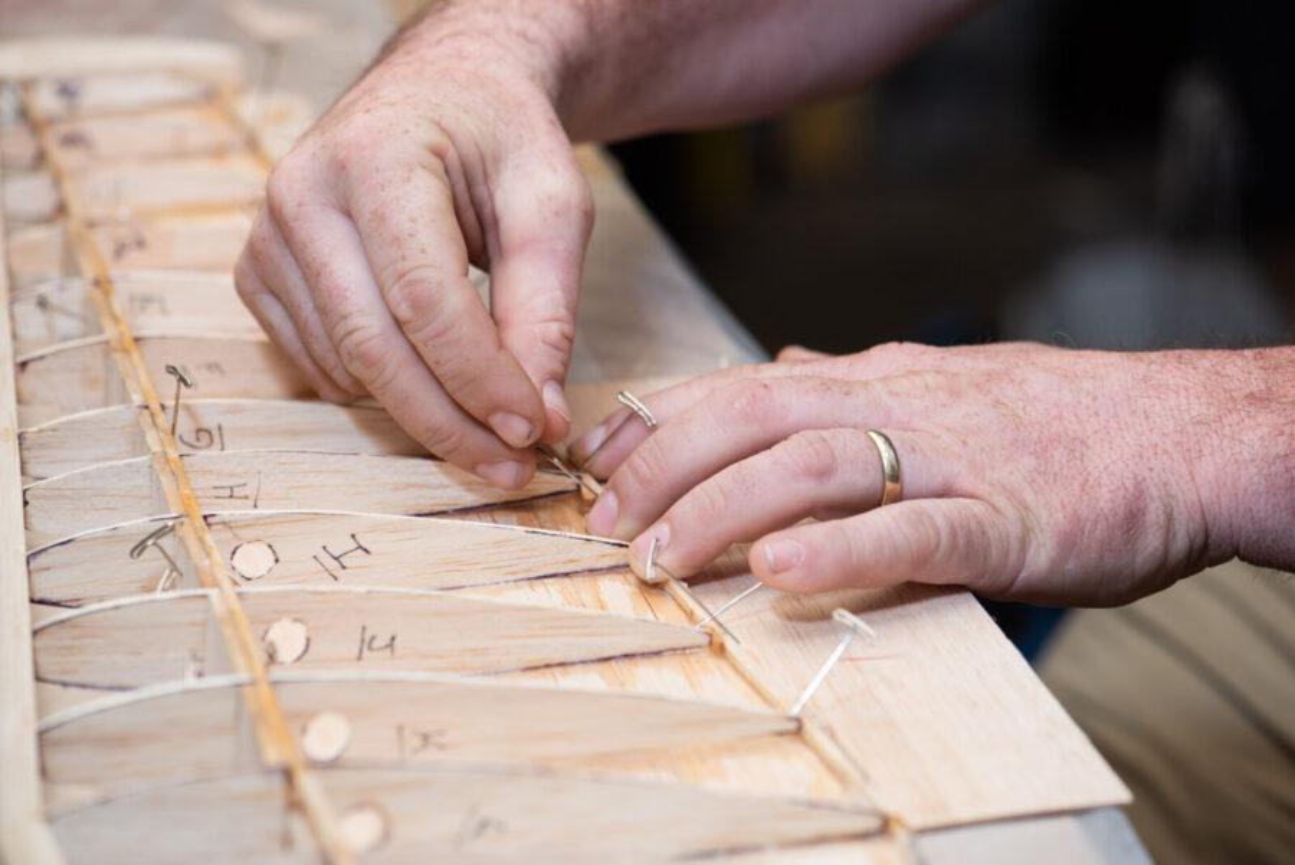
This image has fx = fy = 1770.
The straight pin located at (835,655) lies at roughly 400 mm from the camera.
